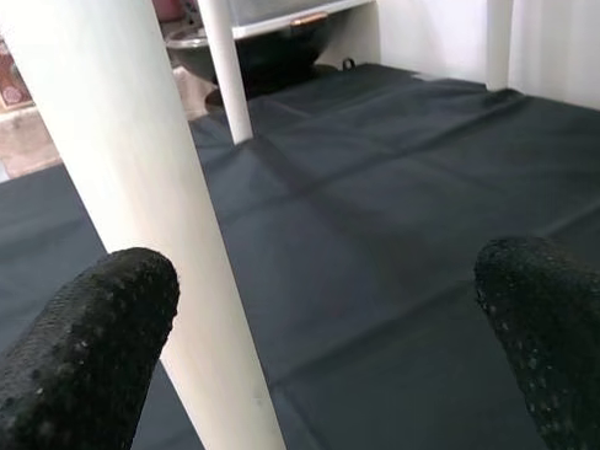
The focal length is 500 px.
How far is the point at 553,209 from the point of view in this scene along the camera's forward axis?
45.0 centimetres

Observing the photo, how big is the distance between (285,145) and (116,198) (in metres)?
0.593

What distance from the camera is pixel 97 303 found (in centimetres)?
7.4

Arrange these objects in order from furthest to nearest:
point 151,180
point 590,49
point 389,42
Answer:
point 389,42
point 590,49
point 151,180

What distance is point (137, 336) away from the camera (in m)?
0.081

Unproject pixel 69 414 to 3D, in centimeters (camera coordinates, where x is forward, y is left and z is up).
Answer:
(6.2, 2.9, -2.4)

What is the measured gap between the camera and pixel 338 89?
2.944 feet

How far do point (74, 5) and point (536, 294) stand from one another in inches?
4.05

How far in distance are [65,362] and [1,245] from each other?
649mm

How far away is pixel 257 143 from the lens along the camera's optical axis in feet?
2.409

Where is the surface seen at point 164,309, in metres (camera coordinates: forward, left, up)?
(0.095, 0.026, -0.016)

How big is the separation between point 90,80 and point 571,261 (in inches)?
3.98

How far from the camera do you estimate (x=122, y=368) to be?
7.5 cm

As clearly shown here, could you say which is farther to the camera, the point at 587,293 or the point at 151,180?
the point at 151,180

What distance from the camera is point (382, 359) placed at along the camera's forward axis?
1.127ft

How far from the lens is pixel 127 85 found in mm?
111

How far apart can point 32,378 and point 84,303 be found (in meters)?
0.015

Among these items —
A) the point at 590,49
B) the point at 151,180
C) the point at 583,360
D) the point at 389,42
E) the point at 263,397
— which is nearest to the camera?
the point at 583,360

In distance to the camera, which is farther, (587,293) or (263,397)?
(263,397)

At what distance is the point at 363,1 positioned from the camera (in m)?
0.930

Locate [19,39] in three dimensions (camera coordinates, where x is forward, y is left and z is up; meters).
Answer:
(0.106, 0.060, 0.040)

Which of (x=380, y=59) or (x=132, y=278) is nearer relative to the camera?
(x=132, y=278)

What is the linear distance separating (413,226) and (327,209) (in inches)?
3.81
